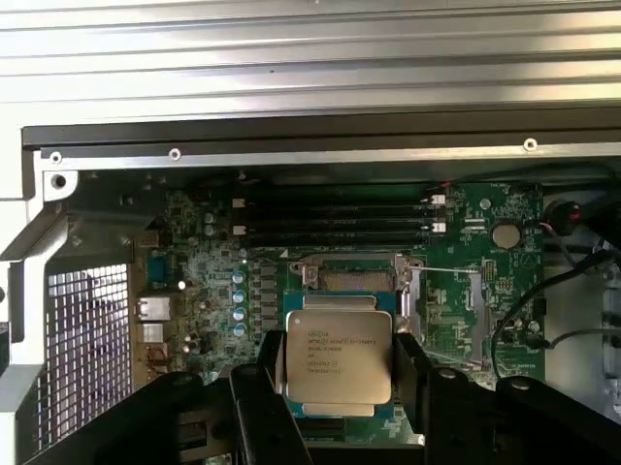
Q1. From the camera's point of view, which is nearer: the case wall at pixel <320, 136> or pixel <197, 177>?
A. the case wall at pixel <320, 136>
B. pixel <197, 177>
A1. A

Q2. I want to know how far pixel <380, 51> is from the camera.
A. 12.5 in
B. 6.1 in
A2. A

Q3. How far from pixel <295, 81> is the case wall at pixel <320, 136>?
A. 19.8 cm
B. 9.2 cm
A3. A

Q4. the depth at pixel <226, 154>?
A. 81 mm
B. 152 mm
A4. B

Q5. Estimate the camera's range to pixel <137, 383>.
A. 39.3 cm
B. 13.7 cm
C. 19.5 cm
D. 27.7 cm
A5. D

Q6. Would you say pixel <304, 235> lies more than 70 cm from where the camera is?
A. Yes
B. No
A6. B

